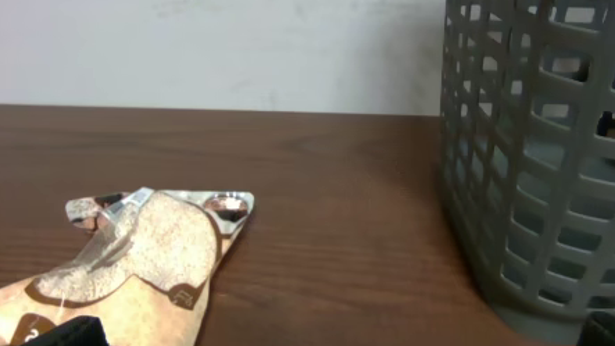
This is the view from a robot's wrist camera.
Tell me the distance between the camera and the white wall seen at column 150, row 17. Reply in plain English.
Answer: About 56.3 cm from the camera.
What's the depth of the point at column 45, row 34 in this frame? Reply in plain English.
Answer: Looks like 58.3 cm.
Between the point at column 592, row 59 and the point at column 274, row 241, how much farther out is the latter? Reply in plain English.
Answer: 19.3 cm behind.
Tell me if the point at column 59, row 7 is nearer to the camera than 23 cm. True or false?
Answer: False
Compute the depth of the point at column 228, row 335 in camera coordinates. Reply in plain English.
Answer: Maybe 30.1 cm.
